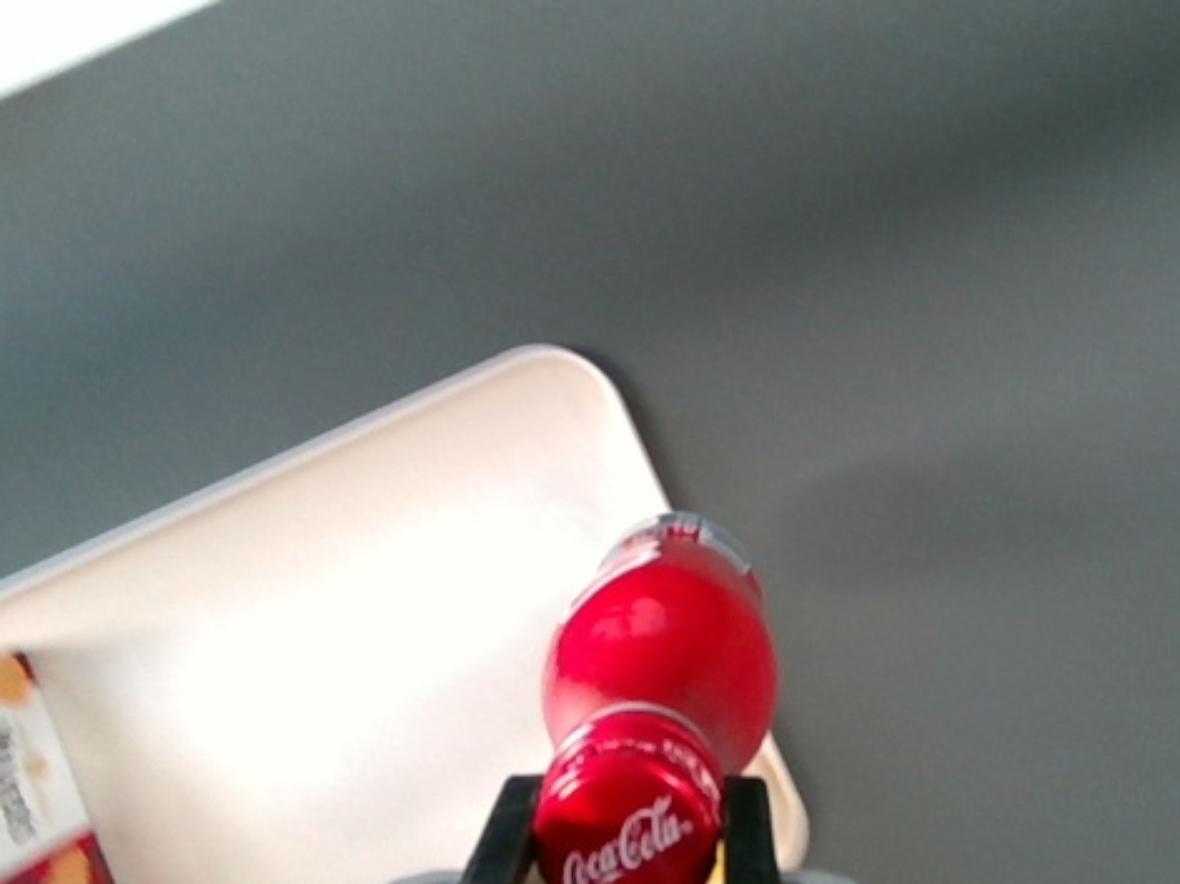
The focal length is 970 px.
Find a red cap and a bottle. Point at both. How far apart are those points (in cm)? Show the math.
Red cap: at (630, 800), depth ≈ 13.1 cm
Bottle: at (662, 667), depth ≈ 17.5 cm
Gap across the image ≈ 1.1 cm
Depth gap = 17.5 - 13.1 = 4.4 cm
Total distance = √(gap across the image² + depth gap²) = √(1.1² + 4.4²) = 4.5 cm
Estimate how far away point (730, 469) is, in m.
0.422
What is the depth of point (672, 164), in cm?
40.9
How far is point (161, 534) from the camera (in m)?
0.430
